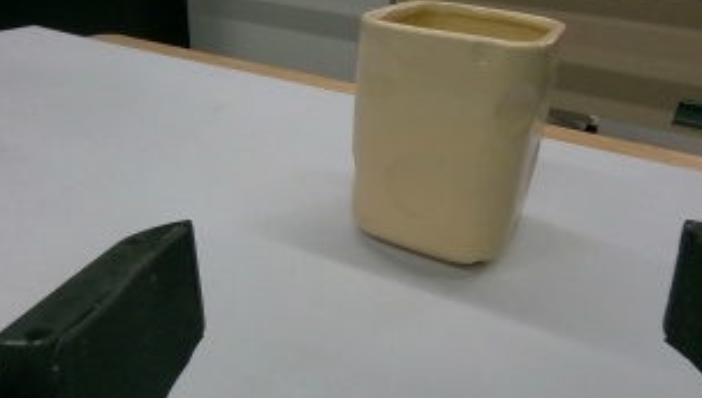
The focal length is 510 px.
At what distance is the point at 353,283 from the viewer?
0.233 meters

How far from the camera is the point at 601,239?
271mm

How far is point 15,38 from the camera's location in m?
0.591

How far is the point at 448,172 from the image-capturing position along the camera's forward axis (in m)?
0.218

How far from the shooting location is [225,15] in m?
1.753

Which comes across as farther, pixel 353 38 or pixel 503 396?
pixel 353 38

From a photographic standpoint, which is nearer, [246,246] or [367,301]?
[367,301]

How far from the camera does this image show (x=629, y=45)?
1.209 metres

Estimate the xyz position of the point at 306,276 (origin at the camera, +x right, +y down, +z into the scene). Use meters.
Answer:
(-0.020, 0.036, 0.236)

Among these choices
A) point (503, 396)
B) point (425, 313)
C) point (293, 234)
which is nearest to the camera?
point (503, 396)

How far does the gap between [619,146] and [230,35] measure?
1583 millimetres

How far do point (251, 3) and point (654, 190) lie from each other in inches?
62.52

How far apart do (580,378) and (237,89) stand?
1.255 ft

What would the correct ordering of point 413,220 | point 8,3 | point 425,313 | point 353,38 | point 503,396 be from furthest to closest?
point 353,38 > point 8,3 > point 413,220 > point 425,313 > point 503,396

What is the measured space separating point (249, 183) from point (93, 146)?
0.119 metres

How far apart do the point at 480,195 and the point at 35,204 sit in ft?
0.774

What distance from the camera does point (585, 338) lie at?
8.05 inches

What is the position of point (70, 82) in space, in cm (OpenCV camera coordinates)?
(-24.7, -10.3, 46.4)

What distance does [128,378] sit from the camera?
70 millimetres

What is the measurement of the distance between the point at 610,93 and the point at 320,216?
1256mm

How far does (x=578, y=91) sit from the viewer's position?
1.321 meters

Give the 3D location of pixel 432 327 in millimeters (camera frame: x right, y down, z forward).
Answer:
(34, 54, 209)

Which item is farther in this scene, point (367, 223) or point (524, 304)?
point (367, 223)
